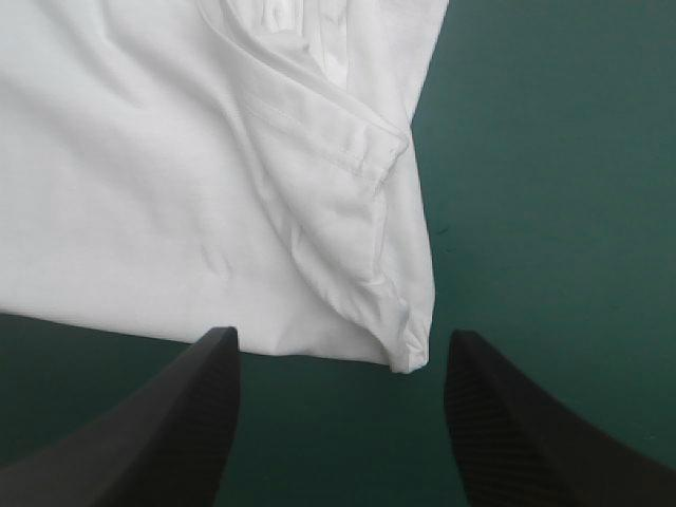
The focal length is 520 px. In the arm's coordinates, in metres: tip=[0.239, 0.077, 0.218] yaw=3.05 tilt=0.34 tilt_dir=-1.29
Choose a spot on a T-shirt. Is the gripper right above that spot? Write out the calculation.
T-shirt: pixel (207, 157)
Spot straight below the gripper: (369, 295)
Gap right in the picture ≈ -0.084 m
Gap up in the picture ≈ 0.061 m
Picture right, in the arm's axes = (cos(yaw), sin(yaw)) = (cos(3.05), sin(3.05)) = (-0.996, 0.091)
Picture up, in the arm's axes = (-sin(yaw), cos(yaw)) = (-0.091, -0.996)
Move = gap right * picture right + gap up * picture up = -0.084 * (-0.996, 0.091) + 0.061 * (-0.091, -0.996) = (0.078, -0.068) m
Goal = tip + move = (0.239, 0.077) + (0.078, -0.068) = (0.317, 0.009) m
Distance to move = sqrt(0.078^2 + (-0.068)^2) = 0.103 m
Lined up (within 0.02 m)? 0.103 >= 0.02, so no
